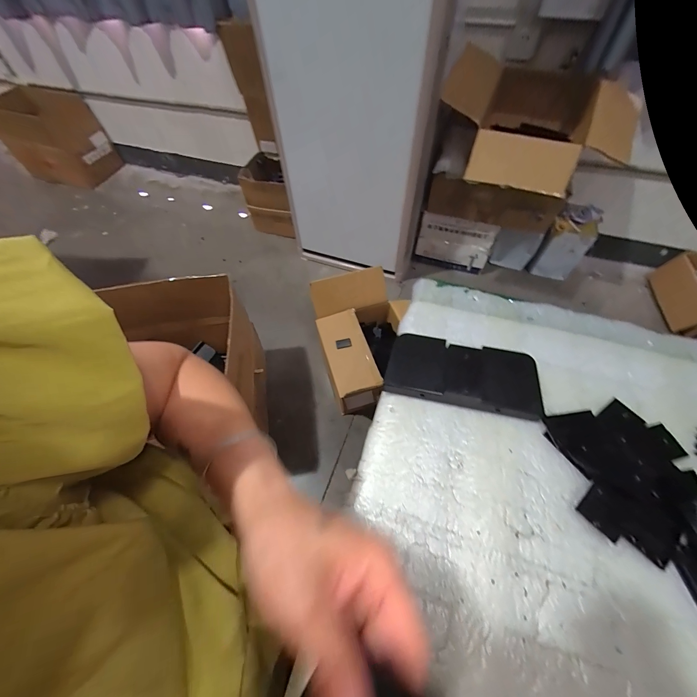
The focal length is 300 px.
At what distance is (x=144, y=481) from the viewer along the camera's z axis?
0.264 m

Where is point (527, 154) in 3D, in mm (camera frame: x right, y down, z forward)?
(554, -599, 941)

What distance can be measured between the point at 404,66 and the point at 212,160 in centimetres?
145.9

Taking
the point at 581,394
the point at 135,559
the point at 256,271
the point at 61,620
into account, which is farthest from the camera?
the point at 256,271

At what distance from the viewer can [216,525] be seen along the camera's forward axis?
290 millimetres

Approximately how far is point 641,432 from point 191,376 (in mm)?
447

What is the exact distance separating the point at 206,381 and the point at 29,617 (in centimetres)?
17.5

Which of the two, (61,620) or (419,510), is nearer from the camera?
(61,620)

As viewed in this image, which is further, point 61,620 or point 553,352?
point 553,352

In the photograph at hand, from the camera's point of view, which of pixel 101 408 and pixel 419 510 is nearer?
pixel 101 408

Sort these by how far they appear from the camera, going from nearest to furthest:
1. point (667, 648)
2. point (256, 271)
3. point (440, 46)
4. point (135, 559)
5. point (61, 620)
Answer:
point (61, 620), point (135, 559), point (667, 648), point (440, 46), point (256, 271)

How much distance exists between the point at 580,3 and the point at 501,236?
2.378 ft

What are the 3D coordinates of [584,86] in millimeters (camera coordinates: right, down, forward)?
(778, -863, 1004)

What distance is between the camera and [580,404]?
32.9cm

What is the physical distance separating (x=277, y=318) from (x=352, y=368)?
58.0 centimetres

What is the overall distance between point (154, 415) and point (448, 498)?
27.6cm

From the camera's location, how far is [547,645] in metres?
0.234

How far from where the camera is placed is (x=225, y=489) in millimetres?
198

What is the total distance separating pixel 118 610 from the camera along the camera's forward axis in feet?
0.509

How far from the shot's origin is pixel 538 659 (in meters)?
0.231

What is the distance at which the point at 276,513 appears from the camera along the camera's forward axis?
17.1cm

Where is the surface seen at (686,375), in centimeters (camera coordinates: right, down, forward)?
(38.8, 3.1, 35.0)

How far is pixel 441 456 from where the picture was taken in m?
0.311
